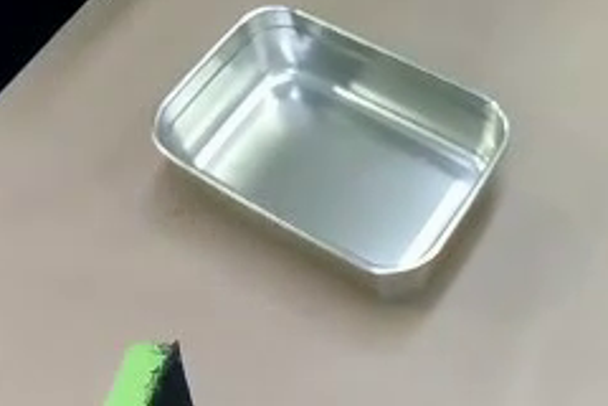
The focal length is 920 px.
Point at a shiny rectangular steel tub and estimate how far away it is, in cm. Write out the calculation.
Location: (335, 140)
Endpoints: (206, 56), (464, 213)
Span in pixels = √((464 − 206)² + (213 − 56)²) = 302 px
True span ≈ 18.0 cm
Depth = focal length × true span ÷ span in pixels = 920 × 18.0 ÷ 302 = 54.8 cm
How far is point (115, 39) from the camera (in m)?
0.619
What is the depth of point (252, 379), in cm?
46.8
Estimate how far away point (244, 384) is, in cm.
46.7
